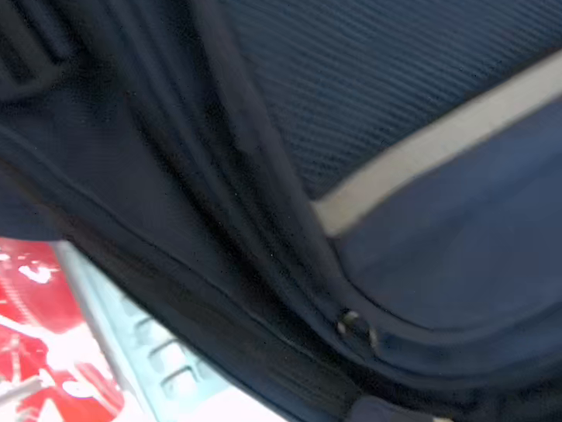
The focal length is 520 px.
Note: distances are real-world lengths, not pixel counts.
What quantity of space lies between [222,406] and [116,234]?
9.8 centimetres

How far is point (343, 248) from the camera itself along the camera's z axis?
135 mm

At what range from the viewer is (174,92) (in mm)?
125

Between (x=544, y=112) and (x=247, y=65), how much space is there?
0.291ft

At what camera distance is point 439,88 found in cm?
13.8

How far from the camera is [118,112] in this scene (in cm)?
12.9

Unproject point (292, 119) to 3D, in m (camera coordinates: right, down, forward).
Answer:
(0.003, -0.021, 0.126)

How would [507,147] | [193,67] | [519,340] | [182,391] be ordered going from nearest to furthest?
[193,67] < [507,147] < [519,340] < [182,391]

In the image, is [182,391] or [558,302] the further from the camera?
[182,391]

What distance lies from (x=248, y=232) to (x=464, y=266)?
0.062 m

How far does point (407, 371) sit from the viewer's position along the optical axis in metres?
0.162

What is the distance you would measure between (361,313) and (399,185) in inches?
1.35

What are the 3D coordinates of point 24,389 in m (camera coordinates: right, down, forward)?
(-0.084, 0.054, 0.176)

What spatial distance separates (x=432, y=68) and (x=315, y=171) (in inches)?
1.66

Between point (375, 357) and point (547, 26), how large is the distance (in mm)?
104

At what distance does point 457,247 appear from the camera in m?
0.146

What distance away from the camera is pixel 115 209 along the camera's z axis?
0.130 meters

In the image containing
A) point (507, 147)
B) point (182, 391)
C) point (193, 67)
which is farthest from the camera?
point (182, 391)

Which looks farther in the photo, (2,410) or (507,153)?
(2,410)

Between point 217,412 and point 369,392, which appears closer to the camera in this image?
point 369,392

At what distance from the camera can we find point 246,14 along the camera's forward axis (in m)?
0.118

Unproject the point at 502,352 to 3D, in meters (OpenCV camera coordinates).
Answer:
(0.070, 0.041, 0.166)

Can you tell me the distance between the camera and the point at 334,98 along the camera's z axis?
129mm
